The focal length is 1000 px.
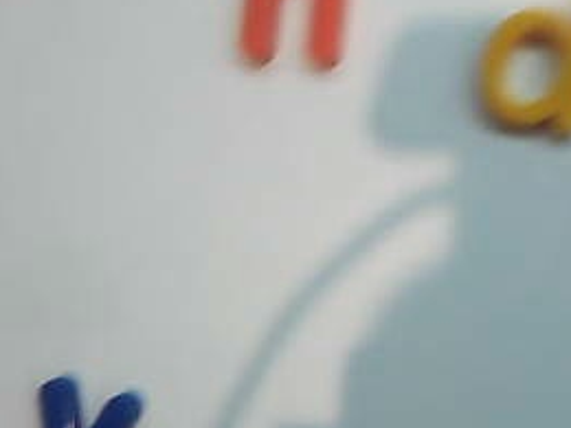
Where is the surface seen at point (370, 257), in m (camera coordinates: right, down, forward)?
(0.018, 0.009, 0.213)

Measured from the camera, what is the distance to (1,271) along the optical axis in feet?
0.769

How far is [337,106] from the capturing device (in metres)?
0.215

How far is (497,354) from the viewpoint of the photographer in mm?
206

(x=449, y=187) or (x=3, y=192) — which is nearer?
(x=449, y=187)

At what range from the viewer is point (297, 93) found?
0.713 feet

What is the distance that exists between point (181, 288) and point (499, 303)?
7.0 cm

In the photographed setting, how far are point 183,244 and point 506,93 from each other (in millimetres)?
78

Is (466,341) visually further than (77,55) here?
No

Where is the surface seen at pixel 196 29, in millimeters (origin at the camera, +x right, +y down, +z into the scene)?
(-20, -41, 223)

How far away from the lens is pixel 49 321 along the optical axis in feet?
0.758

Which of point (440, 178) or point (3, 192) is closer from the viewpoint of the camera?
point (440, 178)

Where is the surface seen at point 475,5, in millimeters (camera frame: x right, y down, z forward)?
(40, -44, 208)

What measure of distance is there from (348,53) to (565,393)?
85 millimetres

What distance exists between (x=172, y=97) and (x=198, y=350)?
5.6 centimetres

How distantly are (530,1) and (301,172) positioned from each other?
60 millimetres

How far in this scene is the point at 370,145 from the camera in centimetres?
21.3

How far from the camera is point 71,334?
0.230 meters

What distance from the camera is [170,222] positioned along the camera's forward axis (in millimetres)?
224

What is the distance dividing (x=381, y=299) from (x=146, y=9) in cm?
8.3

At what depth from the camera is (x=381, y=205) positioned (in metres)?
0.213
